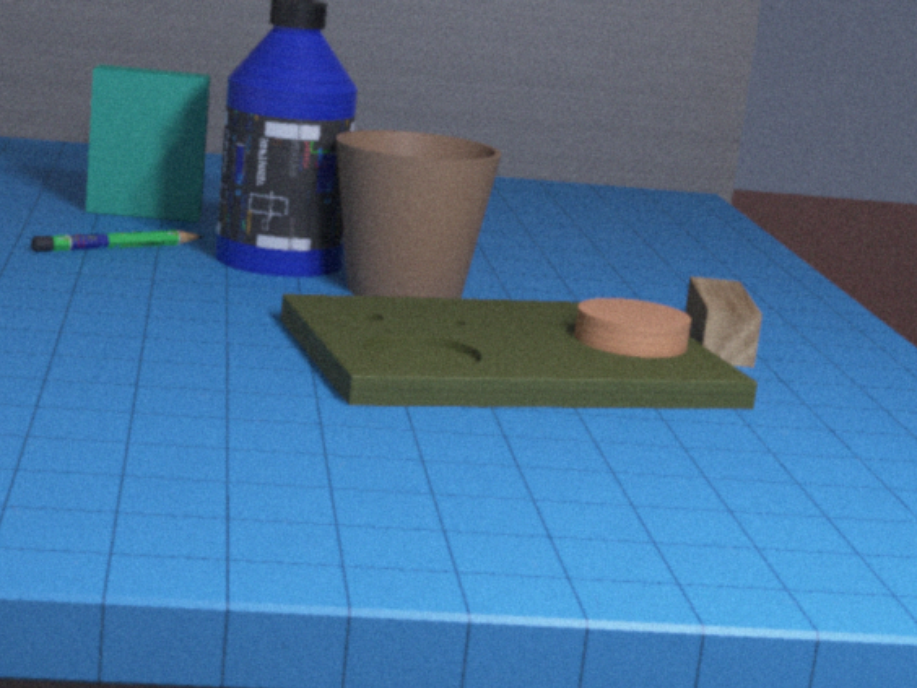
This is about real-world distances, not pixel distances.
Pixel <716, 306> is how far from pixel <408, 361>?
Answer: 17.4 cm
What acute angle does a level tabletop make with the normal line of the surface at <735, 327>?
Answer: 0 deg
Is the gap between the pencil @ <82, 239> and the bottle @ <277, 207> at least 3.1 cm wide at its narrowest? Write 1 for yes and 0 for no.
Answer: 0
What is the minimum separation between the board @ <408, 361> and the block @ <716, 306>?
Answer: 0.8 cm
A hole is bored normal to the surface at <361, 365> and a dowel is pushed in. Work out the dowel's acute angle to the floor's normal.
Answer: 0 deg
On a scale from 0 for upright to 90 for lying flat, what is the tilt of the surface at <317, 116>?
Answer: 1 deg
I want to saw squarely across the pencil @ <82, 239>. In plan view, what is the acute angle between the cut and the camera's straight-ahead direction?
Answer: 37 deg
